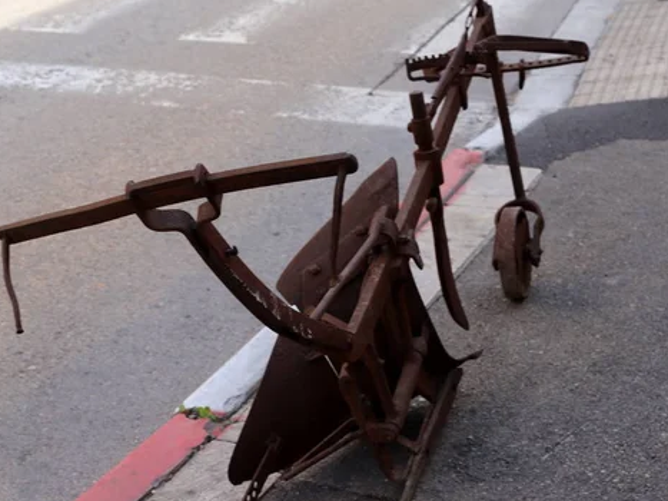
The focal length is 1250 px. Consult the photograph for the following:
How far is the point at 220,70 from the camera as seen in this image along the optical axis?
9918mm

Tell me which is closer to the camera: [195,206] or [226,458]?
[226,458]

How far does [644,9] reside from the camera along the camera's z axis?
11.1 meters

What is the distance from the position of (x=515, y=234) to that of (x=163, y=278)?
1945 mm

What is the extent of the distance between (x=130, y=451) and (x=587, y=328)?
1935 millimetres

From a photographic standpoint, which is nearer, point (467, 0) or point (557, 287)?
point (557, 287)

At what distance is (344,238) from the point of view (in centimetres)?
419

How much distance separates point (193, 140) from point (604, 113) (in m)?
2.71

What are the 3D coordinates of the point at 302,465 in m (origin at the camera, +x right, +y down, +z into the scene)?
(-0.10, 0.71, 4.13)

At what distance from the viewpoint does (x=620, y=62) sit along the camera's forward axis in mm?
9440

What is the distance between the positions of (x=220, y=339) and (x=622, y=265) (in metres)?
1.90

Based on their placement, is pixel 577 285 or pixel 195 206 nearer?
pixel 577 285

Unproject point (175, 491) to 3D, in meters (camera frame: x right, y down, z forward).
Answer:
(-0.56, 0.85, 4.42)

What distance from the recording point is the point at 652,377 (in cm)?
476

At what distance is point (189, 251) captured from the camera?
664 centimetres

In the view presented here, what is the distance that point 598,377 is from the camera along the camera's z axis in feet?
15.7

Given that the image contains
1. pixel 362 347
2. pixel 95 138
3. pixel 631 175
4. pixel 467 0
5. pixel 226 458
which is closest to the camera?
pixel 362 347

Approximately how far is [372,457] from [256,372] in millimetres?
1011

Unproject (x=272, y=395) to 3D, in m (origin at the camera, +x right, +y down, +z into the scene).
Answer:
(-0.20, 0.47, 4.05)

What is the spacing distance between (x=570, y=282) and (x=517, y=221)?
0.55 meters

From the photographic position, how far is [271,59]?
10.2 m

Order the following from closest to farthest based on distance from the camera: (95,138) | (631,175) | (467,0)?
(631,175), (95,138), (467,0)

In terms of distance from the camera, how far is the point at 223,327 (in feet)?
19.1
